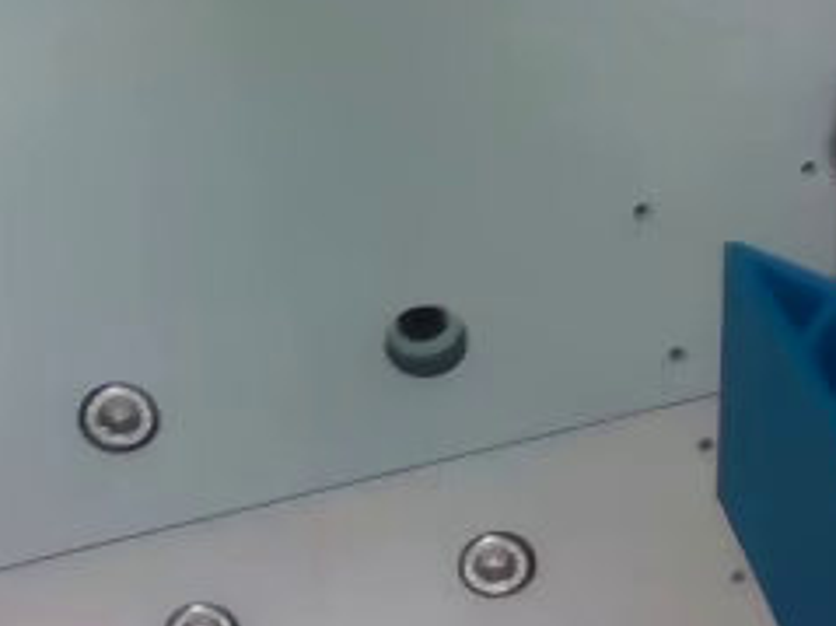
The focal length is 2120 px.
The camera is 41.1 cm above the table.
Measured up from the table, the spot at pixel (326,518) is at 0.0 cm.
